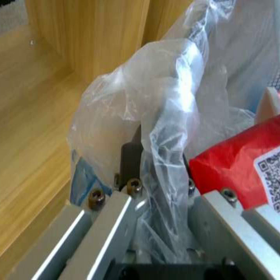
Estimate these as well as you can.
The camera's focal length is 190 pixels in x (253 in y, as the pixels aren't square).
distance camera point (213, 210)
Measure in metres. 0.087
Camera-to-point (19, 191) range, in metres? 0.358
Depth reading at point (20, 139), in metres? 0.401
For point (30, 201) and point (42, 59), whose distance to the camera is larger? point (42, 59)
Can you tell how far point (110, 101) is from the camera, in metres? 0.148
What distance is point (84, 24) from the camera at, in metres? 0.399
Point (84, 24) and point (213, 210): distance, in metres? 0.405
